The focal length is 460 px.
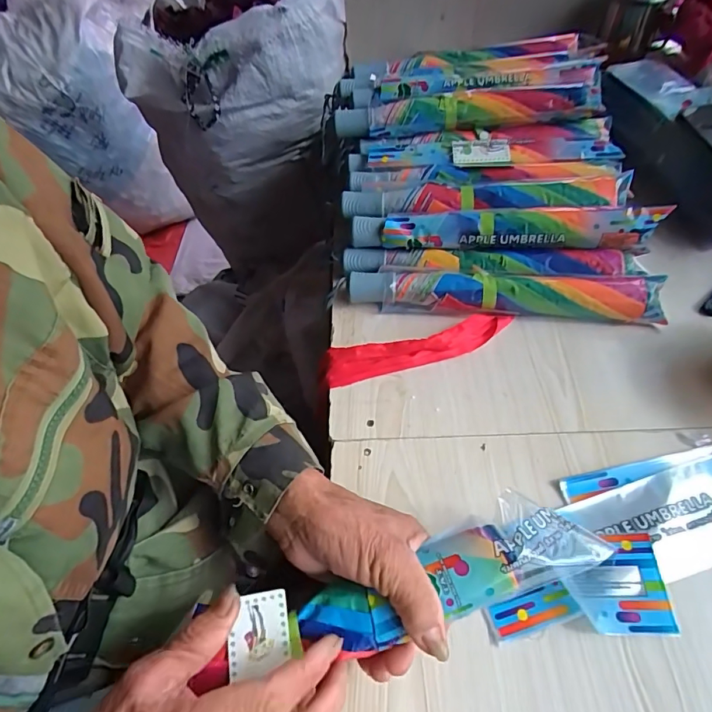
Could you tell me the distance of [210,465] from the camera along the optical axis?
0.354 metres

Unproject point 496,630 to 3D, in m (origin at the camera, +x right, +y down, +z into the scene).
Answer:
(0.112, 0.218, 0.362)

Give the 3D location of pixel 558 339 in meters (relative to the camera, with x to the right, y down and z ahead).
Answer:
(0.230, -0.019, 0.518)

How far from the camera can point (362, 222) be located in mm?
560

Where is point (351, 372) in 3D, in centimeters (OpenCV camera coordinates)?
(-0.6, 1.9, 50.7)

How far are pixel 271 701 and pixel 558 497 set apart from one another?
0.294 m

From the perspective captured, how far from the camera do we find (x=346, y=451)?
460 mm

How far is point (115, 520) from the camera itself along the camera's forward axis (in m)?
0.311

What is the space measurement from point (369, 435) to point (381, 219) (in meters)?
0.265

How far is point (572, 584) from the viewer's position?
0.371 m

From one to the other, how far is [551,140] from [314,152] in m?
0.434

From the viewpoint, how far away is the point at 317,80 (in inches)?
30.68

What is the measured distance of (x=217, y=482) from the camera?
354 millimetres

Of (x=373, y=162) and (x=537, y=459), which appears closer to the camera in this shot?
(x=537, y=459)

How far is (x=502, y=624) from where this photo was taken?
0.364 metres

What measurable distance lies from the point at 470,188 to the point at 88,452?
1.684 ft

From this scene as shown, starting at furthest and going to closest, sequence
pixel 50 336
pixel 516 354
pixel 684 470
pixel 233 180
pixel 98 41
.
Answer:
pixel 98 41 > pixel 233 180 > pixel 516 354 > pixel 684 470 > pixel 50 336

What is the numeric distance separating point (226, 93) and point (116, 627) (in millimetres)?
771

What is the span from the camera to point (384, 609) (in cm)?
30.8

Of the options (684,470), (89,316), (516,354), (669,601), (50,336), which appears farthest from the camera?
(516,354)

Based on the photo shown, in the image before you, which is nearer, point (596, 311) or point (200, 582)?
point (200, 582)

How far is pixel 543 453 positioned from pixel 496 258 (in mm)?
238

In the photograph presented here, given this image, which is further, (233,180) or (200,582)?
(233,180)
